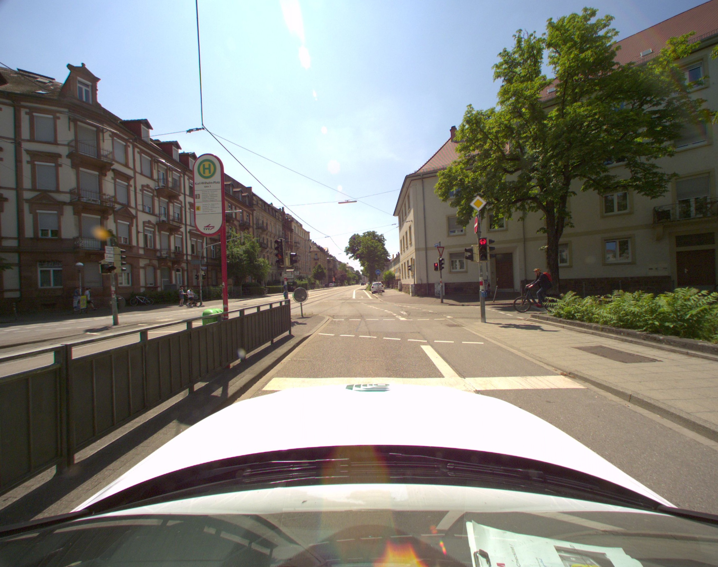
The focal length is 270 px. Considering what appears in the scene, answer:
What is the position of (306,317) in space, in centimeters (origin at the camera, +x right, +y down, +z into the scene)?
(-249, 152, 1166)

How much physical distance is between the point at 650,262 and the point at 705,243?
2269 mm

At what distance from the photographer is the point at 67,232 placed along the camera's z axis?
68.0 feet

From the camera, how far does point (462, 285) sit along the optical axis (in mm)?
21853

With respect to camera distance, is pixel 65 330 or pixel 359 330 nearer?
pixel 359 330

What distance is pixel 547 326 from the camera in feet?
26.9

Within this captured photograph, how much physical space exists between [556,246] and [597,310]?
1383 centimetres

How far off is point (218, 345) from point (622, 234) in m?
22.5

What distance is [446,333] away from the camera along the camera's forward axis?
7.97m

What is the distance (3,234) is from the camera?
1931cm

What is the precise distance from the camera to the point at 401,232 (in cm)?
3238

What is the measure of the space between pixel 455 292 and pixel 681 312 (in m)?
16.8

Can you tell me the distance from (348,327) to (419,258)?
50.5ft

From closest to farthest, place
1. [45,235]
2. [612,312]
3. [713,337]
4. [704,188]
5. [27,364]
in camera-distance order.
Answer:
[713,337] → [27,364] → [612,312] → [704,188] → [45,235]

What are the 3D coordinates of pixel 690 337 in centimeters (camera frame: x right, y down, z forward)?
(638, 107, 525)

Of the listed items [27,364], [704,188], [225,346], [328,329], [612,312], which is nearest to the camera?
[225,346]

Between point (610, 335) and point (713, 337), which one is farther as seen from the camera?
point (610, 335)

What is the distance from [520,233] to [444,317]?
499 inches

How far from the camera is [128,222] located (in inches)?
969

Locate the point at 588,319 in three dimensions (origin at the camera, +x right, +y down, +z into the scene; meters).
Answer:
(6.28, 1.04, 7.51)

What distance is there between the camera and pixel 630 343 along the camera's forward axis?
5.75m

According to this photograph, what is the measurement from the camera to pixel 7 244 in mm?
19417

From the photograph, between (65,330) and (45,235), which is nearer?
(65,330)
